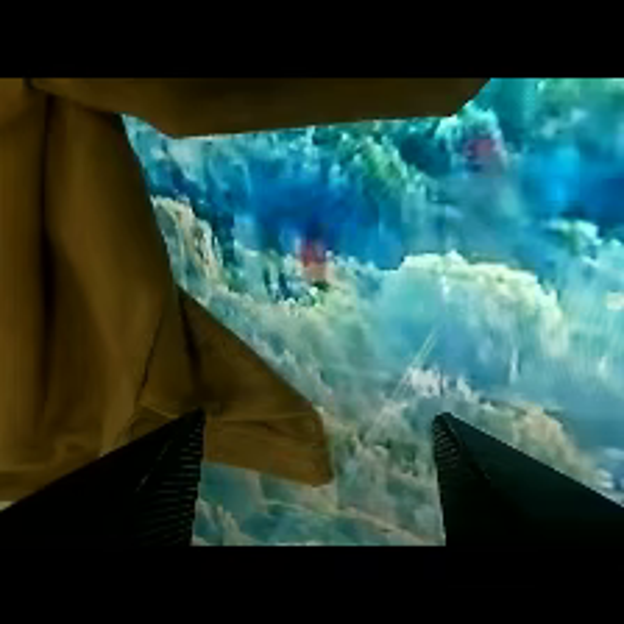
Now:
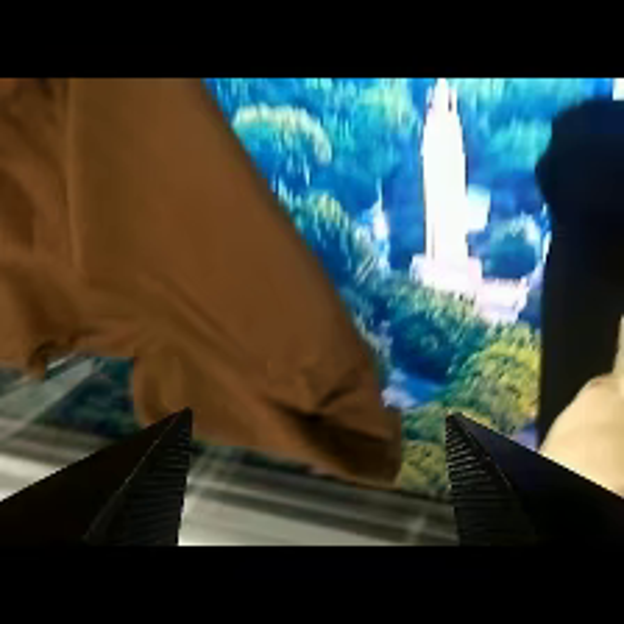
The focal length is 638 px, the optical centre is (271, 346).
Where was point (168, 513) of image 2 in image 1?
on the gripper
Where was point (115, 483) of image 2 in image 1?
on the gripper
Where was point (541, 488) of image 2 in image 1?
on the gripper
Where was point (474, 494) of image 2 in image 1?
on the gripper
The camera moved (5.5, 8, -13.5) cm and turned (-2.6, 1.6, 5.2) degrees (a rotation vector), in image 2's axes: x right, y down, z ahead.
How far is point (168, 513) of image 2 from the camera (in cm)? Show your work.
In image 1: it moves with the camera, so can't triangulate
Estimated depth ≈ 16.3 cm
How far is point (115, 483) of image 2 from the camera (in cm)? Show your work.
In image 1: it moves with the camera, so can't triangulate
Estimated depth ≈ 13.0 cm
